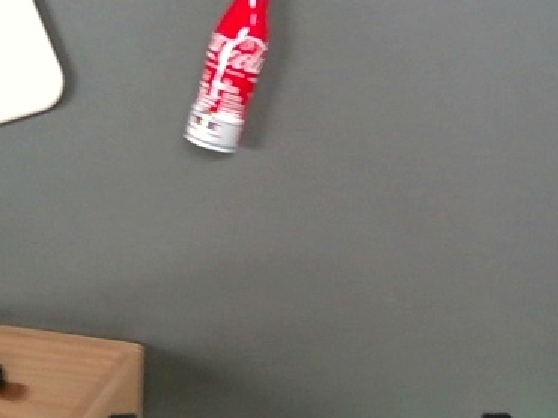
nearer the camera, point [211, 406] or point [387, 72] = point [387, 72]
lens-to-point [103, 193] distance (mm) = 659
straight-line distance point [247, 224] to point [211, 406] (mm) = 241
